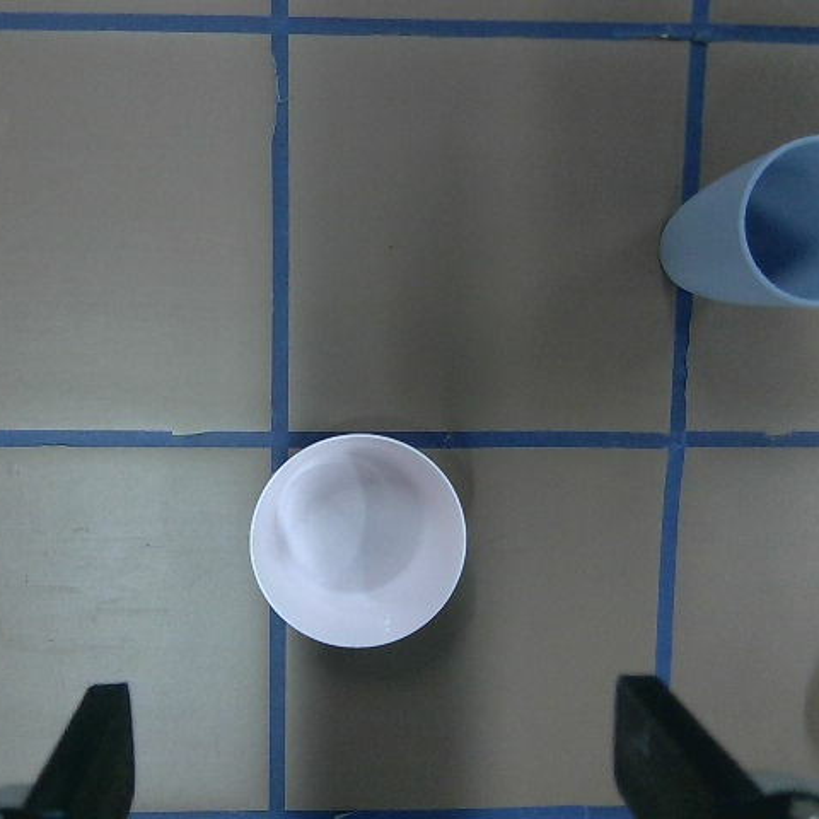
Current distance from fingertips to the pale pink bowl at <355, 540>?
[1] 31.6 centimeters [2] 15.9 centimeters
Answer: 1
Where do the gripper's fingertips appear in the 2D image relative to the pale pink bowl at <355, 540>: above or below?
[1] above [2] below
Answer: 2
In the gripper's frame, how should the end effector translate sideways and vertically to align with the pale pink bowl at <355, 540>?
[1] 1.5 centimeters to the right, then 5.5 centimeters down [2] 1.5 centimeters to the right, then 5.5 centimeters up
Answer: 1
